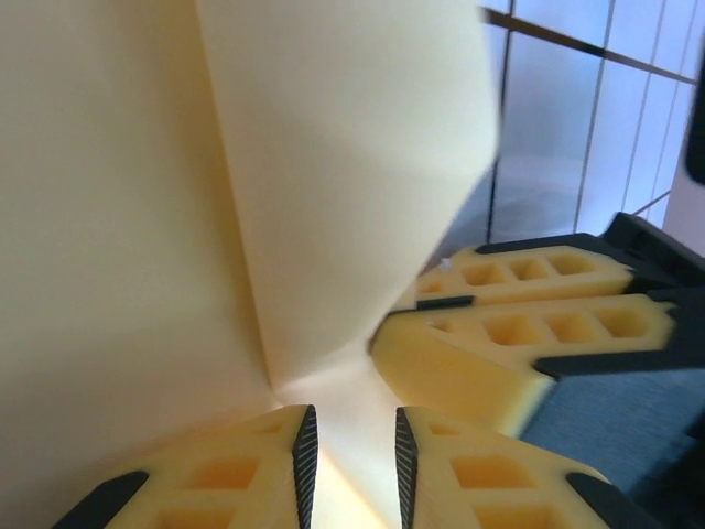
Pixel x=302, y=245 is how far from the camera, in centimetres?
9.2 cm

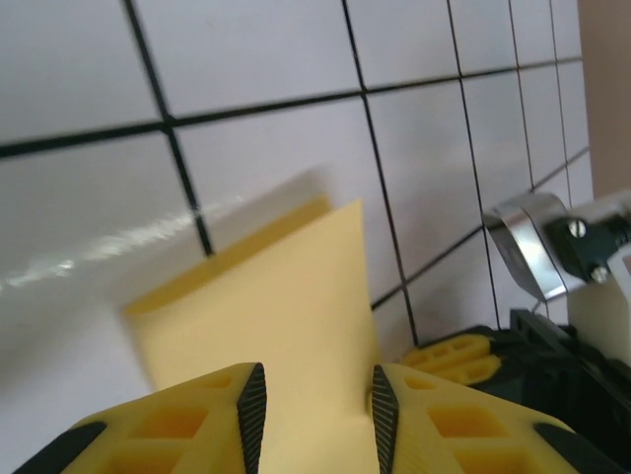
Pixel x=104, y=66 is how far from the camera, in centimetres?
11.1 cm

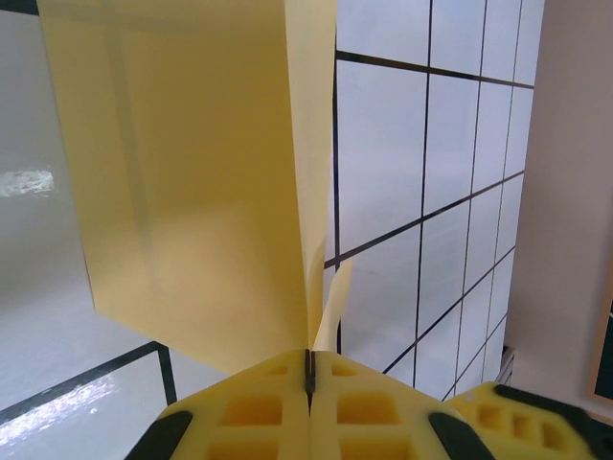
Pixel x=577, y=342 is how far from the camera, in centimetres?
55.7 cm

